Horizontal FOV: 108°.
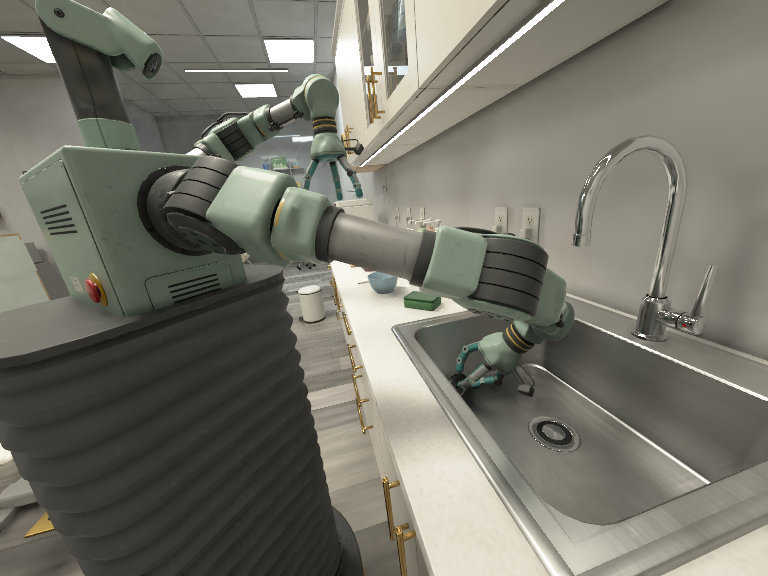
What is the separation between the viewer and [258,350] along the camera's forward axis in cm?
50.5

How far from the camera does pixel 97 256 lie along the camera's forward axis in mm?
346

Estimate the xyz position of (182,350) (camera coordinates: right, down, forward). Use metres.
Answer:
(-0.286, 0.089, 0.397)

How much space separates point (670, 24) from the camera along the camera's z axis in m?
0.499

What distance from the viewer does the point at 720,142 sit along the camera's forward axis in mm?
463

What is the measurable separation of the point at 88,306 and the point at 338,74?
2.221 meters

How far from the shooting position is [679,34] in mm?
490

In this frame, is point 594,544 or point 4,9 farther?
point 4,9

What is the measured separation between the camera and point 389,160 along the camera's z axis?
213.9 centimetres

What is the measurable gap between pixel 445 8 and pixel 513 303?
0.673 m

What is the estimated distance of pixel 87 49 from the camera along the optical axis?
0.386m

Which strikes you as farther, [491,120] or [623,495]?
[491,120]

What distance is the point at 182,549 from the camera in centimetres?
42.4

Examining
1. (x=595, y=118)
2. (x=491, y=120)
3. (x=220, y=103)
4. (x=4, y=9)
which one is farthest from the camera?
(x=220, y=103)

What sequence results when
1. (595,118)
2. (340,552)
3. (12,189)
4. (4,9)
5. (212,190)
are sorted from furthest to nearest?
(12,189) → (4,9) → (340,552) → (595,118) → (212,190)

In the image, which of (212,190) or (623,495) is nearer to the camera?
(212,190)

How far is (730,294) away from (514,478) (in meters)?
0.524

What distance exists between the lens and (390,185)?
236.6 centimetres

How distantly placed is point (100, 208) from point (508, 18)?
2.274 feet

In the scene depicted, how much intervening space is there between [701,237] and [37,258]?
647.4 centimetres

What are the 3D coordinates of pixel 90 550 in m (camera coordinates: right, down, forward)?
(-0.379, 0.339, 0.361)

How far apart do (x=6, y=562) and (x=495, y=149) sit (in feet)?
8.125

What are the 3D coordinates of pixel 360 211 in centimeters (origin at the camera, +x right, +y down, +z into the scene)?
(-21.0, -68.2, 249.2)
